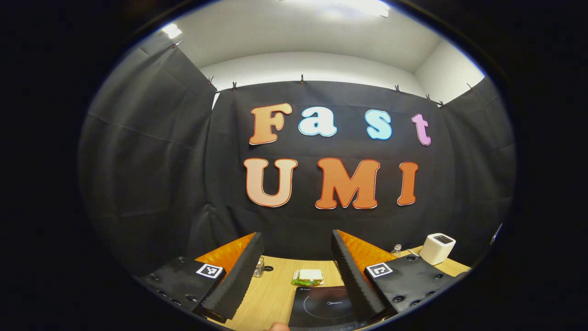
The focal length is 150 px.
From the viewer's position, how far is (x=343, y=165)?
0.767 m

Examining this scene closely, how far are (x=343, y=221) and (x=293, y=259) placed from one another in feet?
1.278

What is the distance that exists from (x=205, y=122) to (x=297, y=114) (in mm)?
665

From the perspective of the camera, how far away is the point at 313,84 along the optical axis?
3.070 feet

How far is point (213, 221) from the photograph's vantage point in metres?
0.766

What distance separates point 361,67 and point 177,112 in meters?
1.595

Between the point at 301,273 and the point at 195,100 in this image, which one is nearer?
the point at 301,273

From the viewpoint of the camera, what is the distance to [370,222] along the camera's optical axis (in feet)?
2.200

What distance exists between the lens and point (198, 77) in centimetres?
71.9

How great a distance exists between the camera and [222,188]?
2.830ft

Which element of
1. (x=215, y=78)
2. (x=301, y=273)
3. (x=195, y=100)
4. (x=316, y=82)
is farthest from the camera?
(x=215, y=78)

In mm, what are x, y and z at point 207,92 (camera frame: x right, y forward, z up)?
(-678, 879, 673)

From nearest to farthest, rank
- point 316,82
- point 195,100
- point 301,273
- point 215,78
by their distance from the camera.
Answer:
point 301,273
point 195,100
point 316,82
point 215,78

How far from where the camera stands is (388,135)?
764 mm

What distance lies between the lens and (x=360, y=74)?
0.990 meters

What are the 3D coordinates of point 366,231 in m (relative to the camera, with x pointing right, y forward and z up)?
(0.405, 0.663, -0.403)

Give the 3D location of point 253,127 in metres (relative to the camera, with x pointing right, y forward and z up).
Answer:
(-0.261, 0.918, 0.303)

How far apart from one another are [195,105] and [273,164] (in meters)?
0.718

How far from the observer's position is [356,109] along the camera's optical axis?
2.742 ft

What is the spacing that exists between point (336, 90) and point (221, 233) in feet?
4.428

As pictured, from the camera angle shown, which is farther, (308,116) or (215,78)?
(215,78)

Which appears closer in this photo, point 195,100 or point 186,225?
point 186,225

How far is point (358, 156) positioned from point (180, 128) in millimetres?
1030
